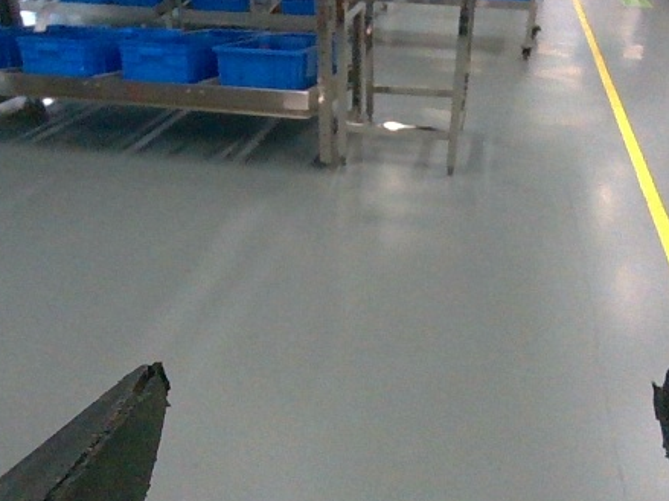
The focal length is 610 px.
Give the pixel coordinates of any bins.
(x=264, y=58)
